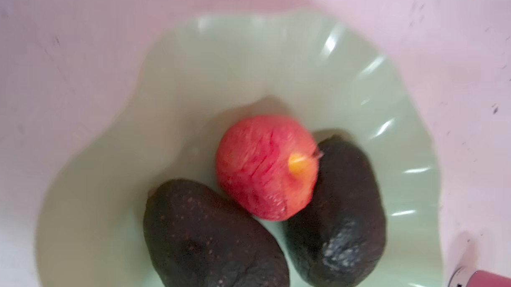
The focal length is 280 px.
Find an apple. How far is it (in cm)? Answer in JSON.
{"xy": [267, 168], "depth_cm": 14.2}
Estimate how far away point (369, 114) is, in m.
0.178
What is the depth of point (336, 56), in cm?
15.0
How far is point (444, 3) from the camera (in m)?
0.288
